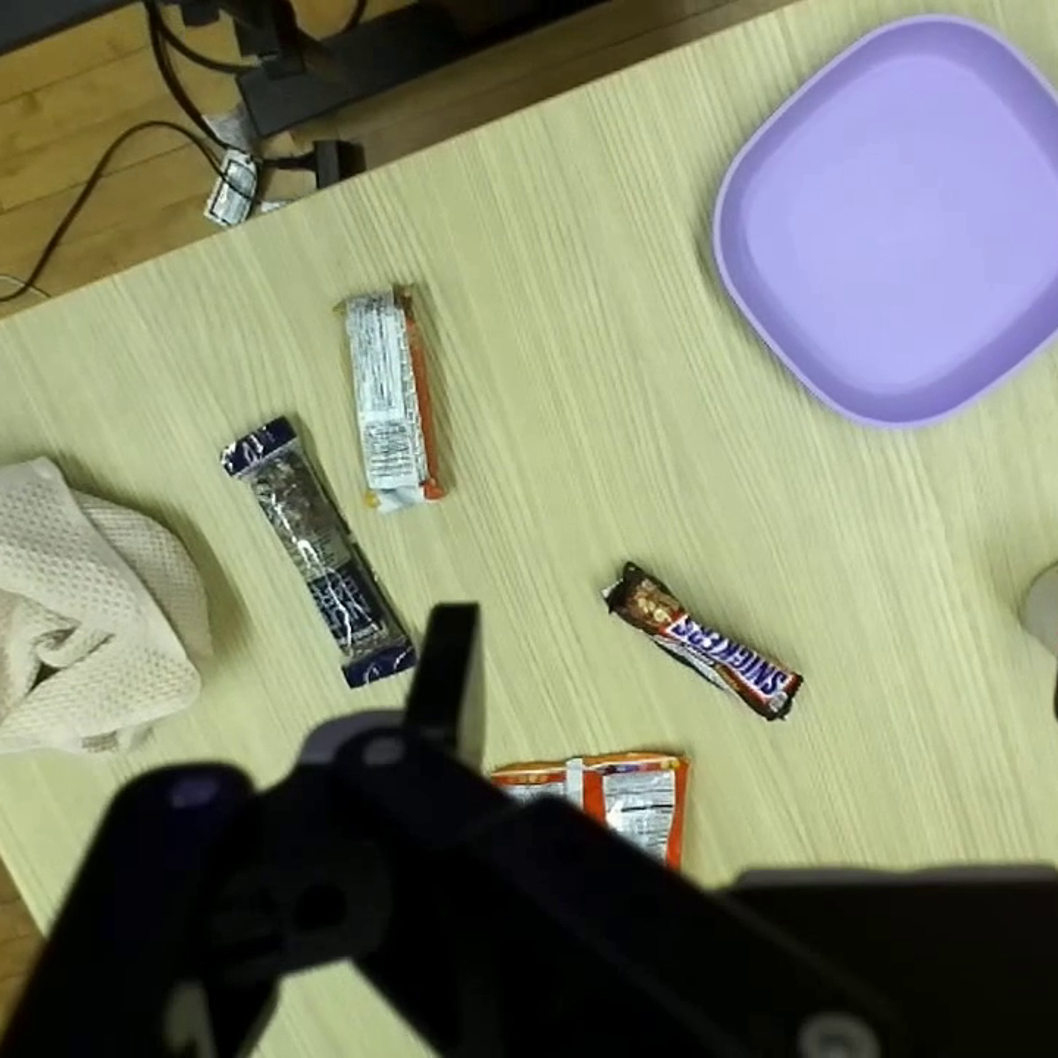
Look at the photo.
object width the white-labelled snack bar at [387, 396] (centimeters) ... 4.1
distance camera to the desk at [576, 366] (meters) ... 0.609
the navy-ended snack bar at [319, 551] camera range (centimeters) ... 62.4
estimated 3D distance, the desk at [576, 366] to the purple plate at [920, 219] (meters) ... 0.200
